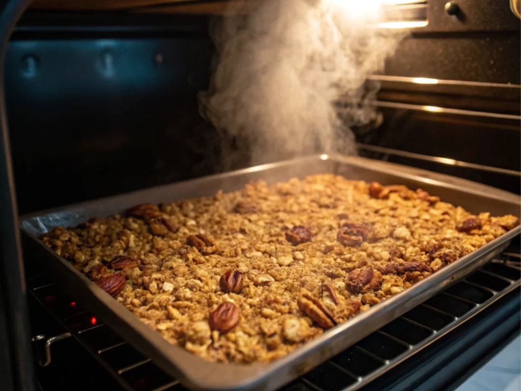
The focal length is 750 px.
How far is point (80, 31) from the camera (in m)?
0.718
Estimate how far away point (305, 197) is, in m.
0.746
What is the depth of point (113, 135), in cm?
76.6
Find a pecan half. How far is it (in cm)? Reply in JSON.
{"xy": [316, 310], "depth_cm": 51.3}
